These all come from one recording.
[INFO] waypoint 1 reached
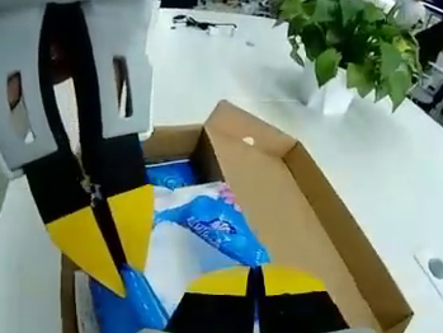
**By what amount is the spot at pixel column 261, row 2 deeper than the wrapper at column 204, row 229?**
about 4.760 meters

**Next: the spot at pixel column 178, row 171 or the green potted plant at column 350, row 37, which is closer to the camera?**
the spot at pixel column 178, row 171

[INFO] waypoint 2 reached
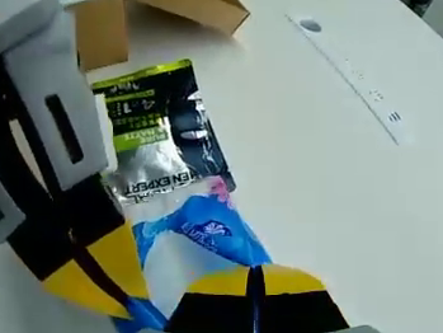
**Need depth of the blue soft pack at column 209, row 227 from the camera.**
about 0.141 meters

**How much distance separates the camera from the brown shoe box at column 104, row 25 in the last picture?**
about 0.236 meters

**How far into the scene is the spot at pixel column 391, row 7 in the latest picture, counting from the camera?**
about 0.570 meters

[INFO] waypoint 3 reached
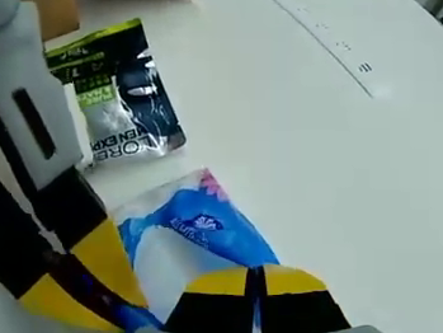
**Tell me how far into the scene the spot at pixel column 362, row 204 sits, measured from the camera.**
about 0.206 meters

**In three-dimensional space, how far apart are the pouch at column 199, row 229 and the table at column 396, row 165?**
about 0.215 meters

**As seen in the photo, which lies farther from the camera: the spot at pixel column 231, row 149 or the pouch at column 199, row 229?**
the spot at pixel column 231, row 149

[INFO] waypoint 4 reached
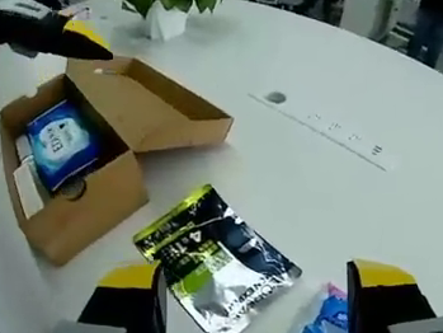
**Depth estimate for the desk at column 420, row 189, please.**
about 0.327 meters

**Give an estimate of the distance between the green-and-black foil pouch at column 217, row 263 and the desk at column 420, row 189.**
about 0.319 meters

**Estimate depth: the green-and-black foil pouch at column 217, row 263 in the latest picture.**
about 0.276 meters

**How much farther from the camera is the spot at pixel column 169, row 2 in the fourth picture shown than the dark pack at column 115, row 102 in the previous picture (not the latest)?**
0.368 meters

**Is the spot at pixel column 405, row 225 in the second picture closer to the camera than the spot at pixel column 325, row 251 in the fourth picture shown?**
yes

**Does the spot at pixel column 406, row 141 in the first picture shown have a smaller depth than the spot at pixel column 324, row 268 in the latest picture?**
no

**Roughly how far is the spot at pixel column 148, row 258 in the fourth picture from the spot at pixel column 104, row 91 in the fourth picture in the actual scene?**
about 0.281 meters

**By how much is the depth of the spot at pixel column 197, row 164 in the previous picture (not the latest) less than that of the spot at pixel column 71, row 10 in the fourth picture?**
0.982 meters

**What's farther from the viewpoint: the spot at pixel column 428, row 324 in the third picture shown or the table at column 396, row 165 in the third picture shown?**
the table at column 396, row 165 in the third picture shown

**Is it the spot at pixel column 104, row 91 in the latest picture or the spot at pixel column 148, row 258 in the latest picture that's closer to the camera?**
the spot at pixel column 148, row 258 in the latest picture

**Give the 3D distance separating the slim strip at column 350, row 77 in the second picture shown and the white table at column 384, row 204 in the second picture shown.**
about 0.193 meters

